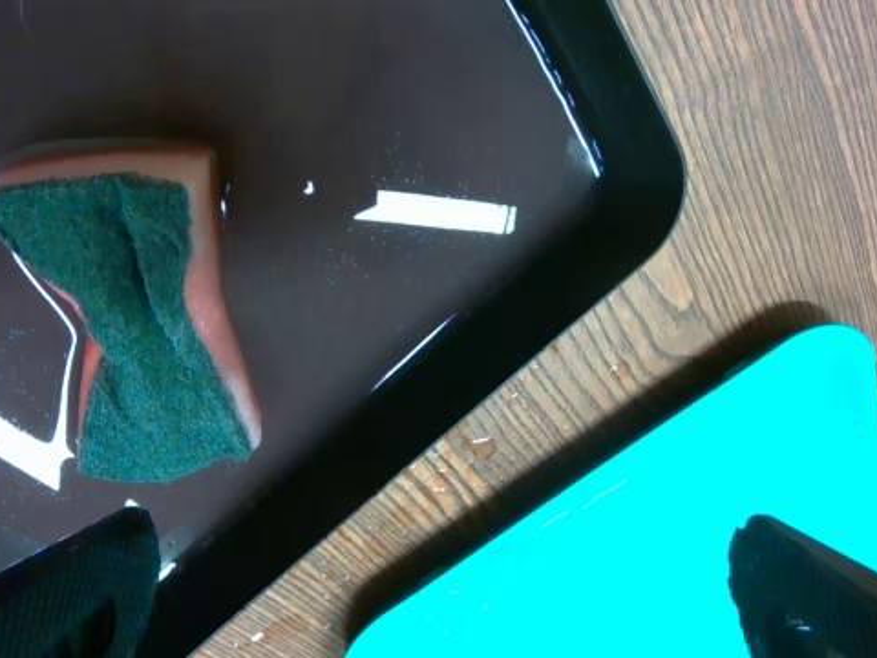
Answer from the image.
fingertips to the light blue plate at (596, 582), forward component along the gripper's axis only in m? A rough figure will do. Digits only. 0.15
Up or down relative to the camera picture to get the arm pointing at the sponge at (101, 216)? up
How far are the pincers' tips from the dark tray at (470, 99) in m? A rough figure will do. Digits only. 0.14
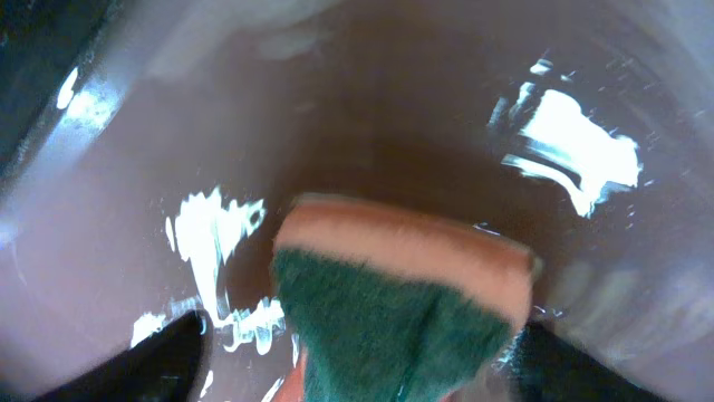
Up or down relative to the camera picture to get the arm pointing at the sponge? up
